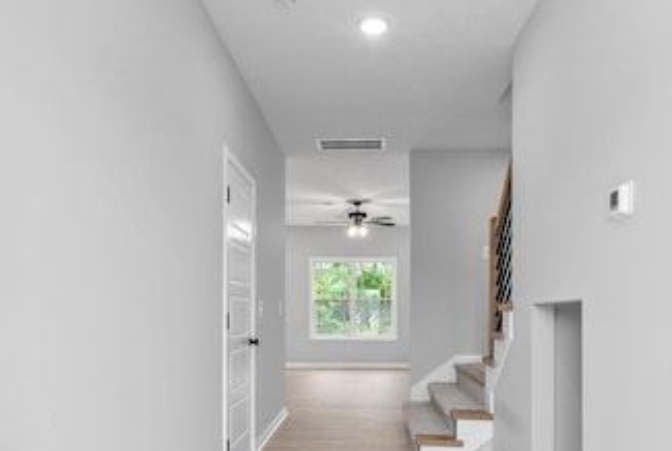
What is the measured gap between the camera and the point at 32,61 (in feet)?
5.69

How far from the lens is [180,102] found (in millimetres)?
3046

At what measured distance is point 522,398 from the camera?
3.42 meters

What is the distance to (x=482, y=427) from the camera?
13.9ft

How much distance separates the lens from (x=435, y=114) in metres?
5.23

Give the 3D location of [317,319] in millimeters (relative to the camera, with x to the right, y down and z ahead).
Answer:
(-328, 1801, 11945)

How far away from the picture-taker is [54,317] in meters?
1.78

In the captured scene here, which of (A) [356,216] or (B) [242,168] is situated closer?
(B) [242,168]

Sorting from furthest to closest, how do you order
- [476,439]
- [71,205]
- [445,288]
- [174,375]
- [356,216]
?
[356,216]
[445,288]
[476,439]
[174,375]
[71,205]

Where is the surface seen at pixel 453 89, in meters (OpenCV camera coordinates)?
(0.86, -0.95, 4.62)

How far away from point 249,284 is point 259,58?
60.8 inches

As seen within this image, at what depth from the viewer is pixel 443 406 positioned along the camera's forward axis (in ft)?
15.9

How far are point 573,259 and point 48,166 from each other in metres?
1.98

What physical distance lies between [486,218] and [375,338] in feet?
19.2

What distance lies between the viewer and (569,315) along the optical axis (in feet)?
10.7

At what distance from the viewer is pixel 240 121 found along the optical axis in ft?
14.5

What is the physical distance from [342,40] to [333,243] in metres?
8.31

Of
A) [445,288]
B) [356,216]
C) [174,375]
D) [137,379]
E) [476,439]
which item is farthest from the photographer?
[356,216]

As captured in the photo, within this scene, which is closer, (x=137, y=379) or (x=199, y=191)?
(x=137, y=379)

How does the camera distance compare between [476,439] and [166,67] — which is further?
[476,439]

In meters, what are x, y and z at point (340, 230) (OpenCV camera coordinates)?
(0.11, 0.13, 12.04)

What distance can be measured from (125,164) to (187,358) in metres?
1.07

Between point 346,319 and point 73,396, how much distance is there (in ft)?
33.3
